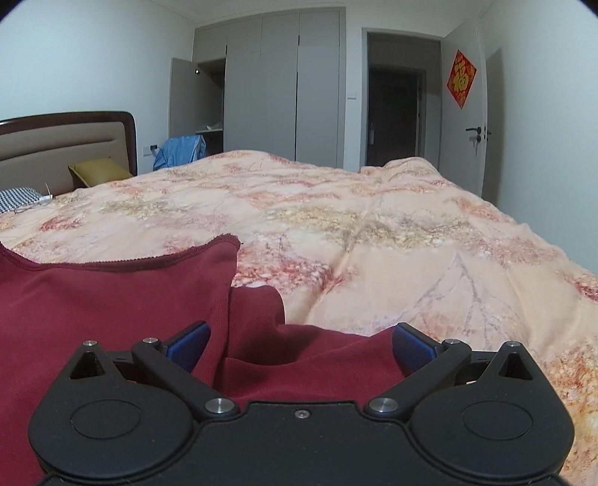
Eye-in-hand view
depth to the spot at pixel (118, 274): 8.9 in
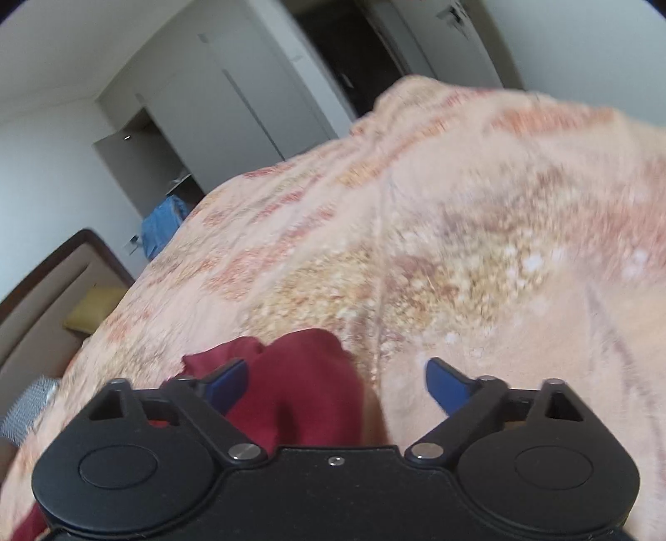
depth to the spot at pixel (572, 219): 6.4 in
